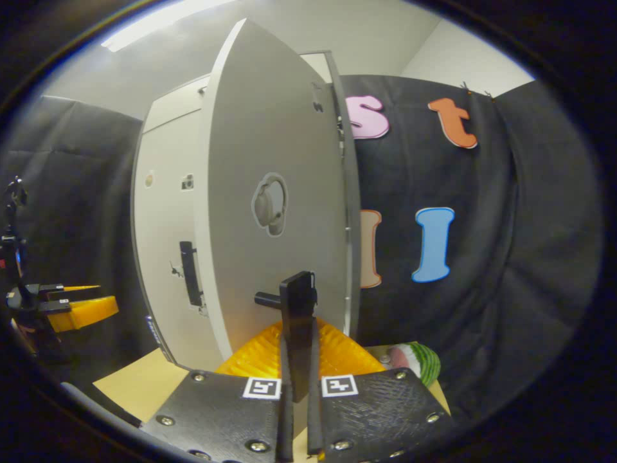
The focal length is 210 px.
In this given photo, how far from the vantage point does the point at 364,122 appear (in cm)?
56.7

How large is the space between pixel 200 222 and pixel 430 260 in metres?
0.671

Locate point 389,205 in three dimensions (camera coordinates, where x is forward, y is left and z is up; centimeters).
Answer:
(58.7, -24.5, 9.0)

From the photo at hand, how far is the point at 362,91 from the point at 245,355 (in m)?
0.834

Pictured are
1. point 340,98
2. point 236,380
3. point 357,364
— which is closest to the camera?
point 236,380

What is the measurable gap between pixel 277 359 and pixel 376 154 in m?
0.641

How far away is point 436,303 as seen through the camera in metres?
0.594

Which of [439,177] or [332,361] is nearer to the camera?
[332,361]

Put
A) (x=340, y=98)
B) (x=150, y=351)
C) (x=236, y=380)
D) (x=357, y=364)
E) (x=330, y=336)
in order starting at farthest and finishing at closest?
(x=150, y=351) → (x=340, y=98) → (x=330, y=336) → (x=357, y=364) → (x=236, y=380)

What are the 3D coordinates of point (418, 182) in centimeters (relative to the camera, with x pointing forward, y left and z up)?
(56.6, -34.5, 17.6)

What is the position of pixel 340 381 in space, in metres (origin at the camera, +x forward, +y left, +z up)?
(0.062, -0.014, -0.068)

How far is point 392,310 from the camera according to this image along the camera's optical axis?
2.075ft

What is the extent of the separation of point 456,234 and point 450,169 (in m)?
0.243

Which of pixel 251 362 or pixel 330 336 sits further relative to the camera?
pixel 330 336

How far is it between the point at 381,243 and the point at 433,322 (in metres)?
0.432

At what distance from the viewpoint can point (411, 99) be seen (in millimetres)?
537

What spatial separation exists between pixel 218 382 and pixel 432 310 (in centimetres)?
77.9

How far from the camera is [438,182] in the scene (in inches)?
21.70

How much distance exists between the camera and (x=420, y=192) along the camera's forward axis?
56.8cm

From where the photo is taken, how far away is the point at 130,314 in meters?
0.517

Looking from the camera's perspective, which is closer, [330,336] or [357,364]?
[357,364]

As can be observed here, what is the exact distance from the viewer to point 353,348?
9.7 cm

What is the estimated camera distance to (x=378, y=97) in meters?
0.555
